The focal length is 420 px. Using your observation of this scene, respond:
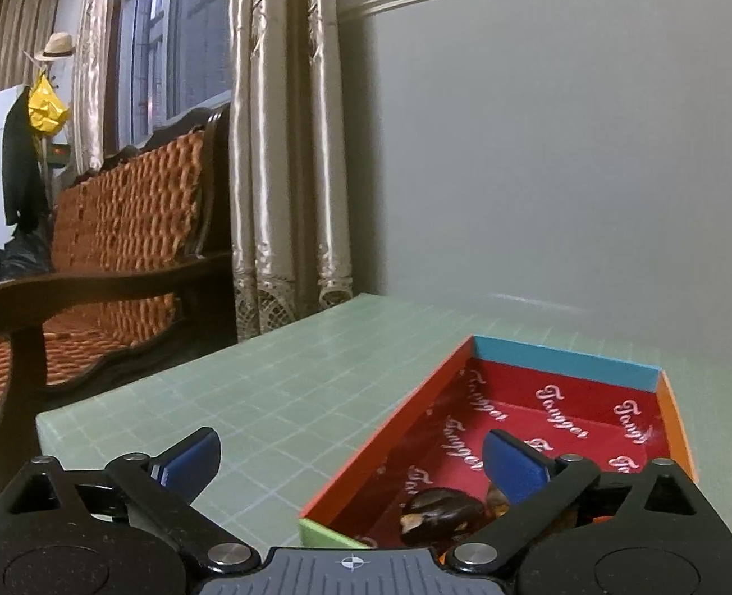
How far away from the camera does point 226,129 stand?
766 mm

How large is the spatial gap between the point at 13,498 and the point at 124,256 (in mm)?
1093

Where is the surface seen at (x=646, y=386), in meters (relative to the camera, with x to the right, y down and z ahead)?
(0.219, 0.064, 0.267)

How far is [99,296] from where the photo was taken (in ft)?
1.86

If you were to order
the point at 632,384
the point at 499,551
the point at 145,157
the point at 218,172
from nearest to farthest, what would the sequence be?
the point at 499,551
the point at 632,384
the point at 218,172
the point at 145,157

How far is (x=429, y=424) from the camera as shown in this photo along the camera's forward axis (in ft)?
0.88

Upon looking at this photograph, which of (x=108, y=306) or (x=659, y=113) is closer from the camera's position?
(x=659, y=113)

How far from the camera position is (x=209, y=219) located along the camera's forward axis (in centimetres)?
78.5

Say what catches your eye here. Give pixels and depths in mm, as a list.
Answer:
- dark brown fruit [440, 514]: 175 mm
- grey wall [578, 169]: 512 mm

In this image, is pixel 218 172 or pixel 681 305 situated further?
pixel 218 172

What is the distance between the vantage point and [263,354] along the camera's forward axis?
17.73 inches

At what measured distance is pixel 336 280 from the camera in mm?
720

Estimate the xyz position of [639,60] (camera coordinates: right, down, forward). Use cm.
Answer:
(37.3, -33.2, 41.4)

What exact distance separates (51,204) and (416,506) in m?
2.37

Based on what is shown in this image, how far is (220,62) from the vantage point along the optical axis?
1.20 metres

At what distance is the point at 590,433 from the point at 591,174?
378 millimetres

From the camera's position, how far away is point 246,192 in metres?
0.68

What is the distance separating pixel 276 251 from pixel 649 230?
57.2cm
